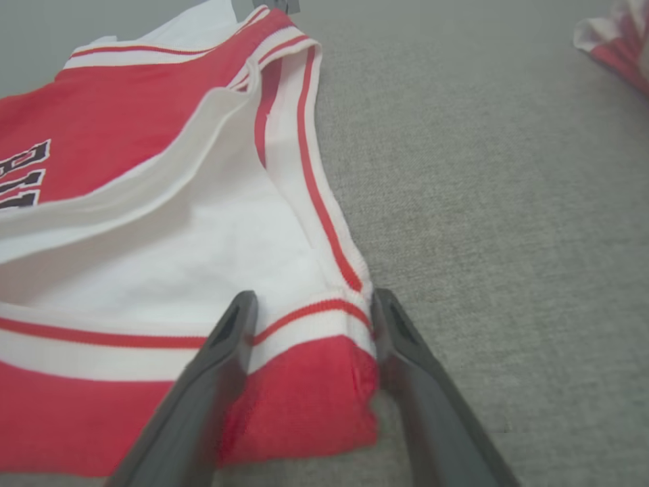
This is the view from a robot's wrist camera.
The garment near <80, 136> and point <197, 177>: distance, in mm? 105 millimetres
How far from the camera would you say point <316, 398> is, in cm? 7.9 centimetres
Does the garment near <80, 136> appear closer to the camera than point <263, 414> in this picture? no
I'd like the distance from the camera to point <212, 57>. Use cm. 19.8 centimetres
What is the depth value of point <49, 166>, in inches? 6.5 inches
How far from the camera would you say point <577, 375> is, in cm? 8.0 centimetres
